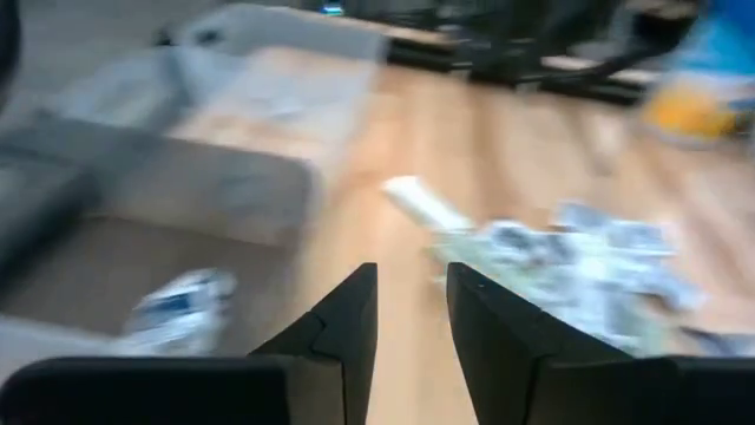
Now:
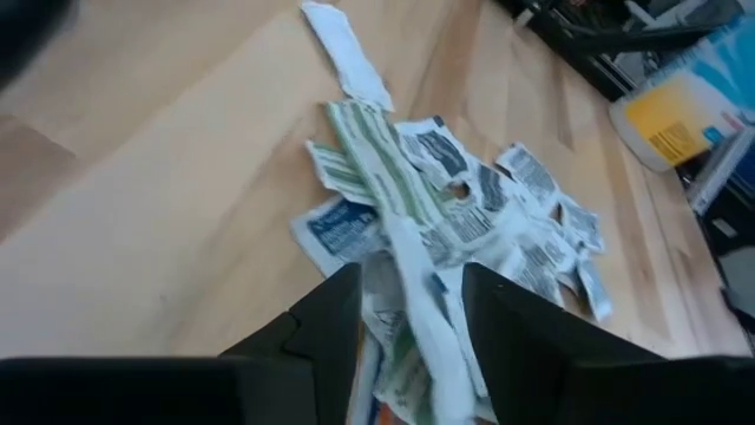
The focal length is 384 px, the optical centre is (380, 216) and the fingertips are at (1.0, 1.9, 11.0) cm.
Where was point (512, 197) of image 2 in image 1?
[576, 247]
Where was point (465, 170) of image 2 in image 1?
[534, 245]
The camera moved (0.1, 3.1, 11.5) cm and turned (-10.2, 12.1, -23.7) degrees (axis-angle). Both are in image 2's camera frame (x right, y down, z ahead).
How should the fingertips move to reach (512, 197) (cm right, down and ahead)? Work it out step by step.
In image 1: (576, 247)
Lens distortion: small
With the camera's turn undone = (576, 247) rotated by (10.2, -12.1, 23.7) degrees = (470, 234)
Disparity in x = 470 − 512 = -42 px
Pixels from centre = 470 − 380 = 90 px
Depth = (focal length × move right − pixels from centre × move ahead) ÷ disparity = (384 × 0.1 − 90 × 11.5) ÷ (-42) = (38.4 − 1035) ÷ (-42) = -996.6 ÷ (-42) = 23.7 cm
Right of the camera = (x − centre x) × depth ÷ focal length = (512 − 380) × 23.7 ÷ 384 = 8.1 cm
Down from the camera = (y − centre y) × depth ÷ focal length = (197 − 216) × 23.7 ÷ 384 = -1.2 cm
Offset = (right, down, depth) − fingertips = (8.1, -1.2, 23.7) − (1.0, 1.9, 11.0) = (7.1, -3.1, 12.7) cm
Between the fingers? no
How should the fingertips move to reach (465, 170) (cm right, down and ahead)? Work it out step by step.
In image 1: (534, 245)
Lens distortion: small
With the camera's turn undone = (534, 245) rotated by (10.2, -12.1, 23.7) degrees = (438, 218)
Disparity in y = 218 − 170 = 48 px
Pixels from centre = 218 − 216 = 2 px
Depth = (focal length × move down − pixels from centre × move ahead) ÷ disparity = (384 × 3.1 − 2 × 11.5) ÷ 48 = (1190.4 − 23) ÷ 48 = 1167.4 ÷ 48 = 24.3 cm
Right of the camera = (x − centre x) × depth ÷ focal length = (465 − 380) × 24.3 ÷ 384 = 5.4 cm
Down from the camera = (y − centre y) × depth ÷ focal length = (170 − 216) × 24.3 ÷ 384 = -2.9 cm
Offset = (right, down, depth) − fingertips = (5.4, -2.9, 24.3) − (1.0, 1.9, 11.0) = (4.4, -4.8, 13.3) cm
Between the fingers? no
